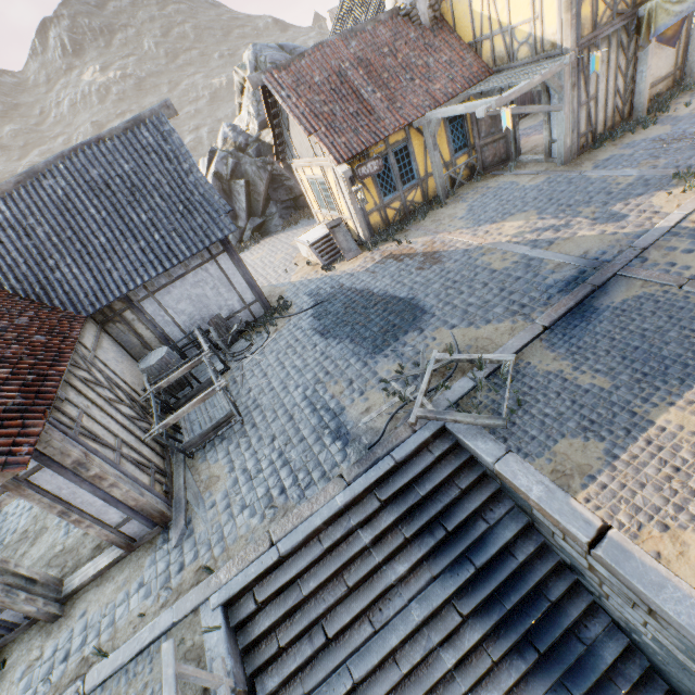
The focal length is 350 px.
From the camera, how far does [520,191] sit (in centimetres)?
1115

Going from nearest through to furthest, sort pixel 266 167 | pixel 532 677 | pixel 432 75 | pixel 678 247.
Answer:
pixel 532 677, pixel 678 247, pixel 432 75, pixel 266 167

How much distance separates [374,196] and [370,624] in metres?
11.5

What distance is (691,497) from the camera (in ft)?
13.0

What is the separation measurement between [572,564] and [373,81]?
534 inches

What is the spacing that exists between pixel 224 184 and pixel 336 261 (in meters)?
9.90

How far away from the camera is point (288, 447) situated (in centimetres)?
683

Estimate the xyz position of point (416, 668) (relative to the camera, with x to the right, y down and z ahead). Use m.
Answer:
(0.96, 4.48, 4.86)

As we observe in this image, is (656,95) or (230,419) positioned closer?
(230,419)

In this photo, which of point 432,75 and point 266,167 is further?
point 266,167

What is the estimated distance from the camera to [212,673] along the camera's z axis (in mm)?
4070

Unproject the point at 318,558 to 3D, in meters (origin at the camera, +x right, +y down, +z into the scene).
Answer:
(-0.44, 3.22, 5.30)

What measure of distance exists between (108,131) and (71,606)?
419 inches

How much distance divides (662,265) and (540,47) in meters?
8.04

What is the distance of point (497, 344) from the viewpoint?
673 centimetres

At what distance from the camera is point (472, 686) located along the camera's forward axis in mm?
4770

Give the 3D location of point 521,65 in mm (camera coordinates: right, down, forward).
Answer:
(5454, -8819, 10875)

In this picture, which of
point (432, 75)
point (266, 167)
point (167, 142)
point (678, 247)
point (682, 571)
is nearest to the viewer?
point (682, 571)

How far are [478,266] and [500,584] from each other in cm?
686

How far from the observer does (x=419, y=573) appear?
205 inches

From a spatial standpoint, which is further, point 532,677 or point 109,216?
point 109,216

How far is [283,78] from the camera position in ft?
35.5

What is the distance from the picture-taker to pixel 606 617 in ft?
16.1
